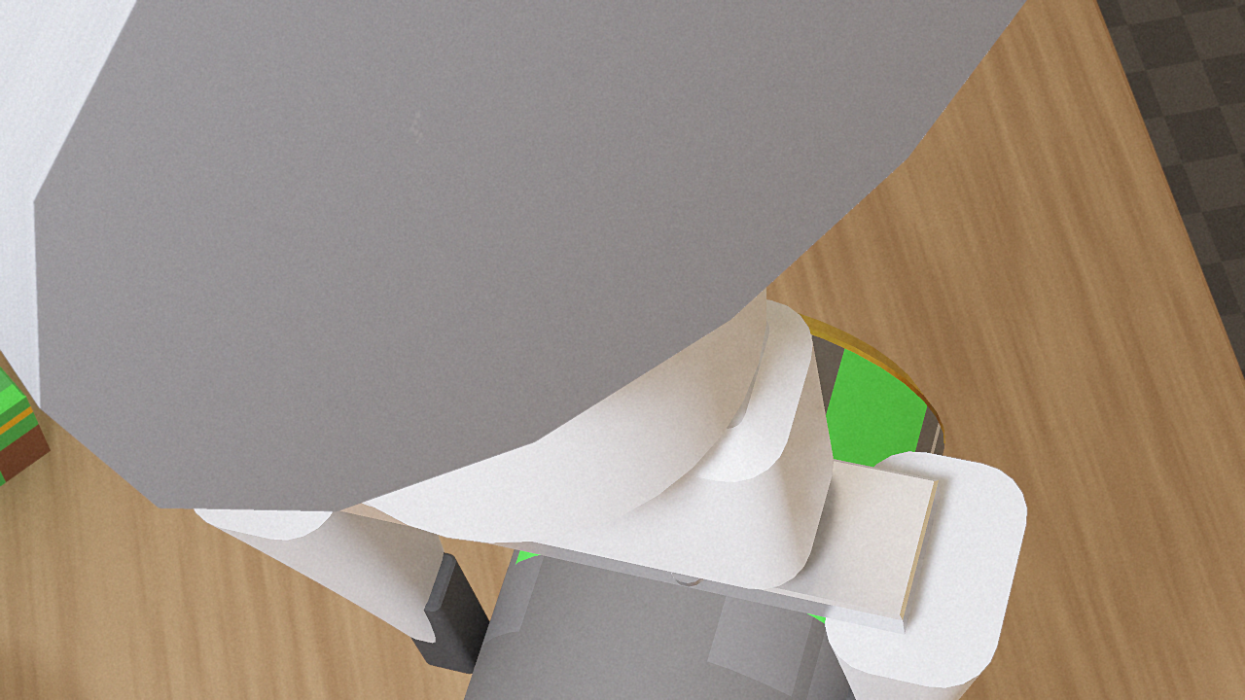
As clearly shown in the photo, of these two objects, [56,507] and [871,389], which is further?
[56,507]

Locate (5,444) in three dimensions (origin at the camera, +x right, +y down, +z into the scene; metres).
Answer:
(-0.191, 0.029, 0.744)

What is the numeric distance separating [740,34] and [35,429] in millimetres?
609

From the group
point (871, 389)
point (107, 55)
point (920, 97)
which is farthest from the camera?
point (871, 389)

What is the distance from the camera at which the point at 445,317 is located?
0.178 meters

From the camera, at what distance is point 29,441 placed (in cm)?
75.2

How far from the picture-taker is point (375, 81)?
15.0 centimetres

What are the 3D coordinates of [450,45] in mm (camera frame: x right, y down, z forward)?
(-11, -19, 152)

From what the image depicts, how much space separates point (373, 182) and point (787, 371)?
129 millimetres

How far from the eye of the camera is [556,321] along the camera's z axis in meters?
0.190

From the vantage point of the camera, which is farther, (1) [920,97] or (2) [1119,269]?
(2) [1119,269]

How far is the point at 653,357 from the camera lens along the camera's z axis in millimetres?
206

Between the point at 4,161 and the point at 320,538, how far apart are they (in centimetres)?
20.0

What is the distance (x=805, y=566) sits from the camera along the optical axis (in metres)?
0.313

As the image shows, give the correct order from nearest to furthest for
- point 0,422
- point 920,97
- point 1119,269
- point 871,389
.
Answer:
point 920,97, point 871,389, point 0,422, point 1119,269

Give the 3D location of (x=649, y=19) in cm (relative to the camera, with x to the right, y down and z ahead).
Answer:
(0.2, -2.3, 16.4)

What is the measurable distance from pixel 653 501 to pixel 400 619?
0.101 metres

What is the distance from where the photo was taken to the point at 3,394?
2.405ft

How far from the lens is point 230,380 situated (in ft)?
0.545

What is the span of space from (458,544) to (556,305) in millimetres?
567

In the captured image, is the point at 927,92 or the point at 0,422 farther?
the point at 0,422

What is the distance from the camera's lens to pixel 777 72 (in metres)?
0.181

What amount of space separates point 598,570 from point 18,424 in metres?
0.407
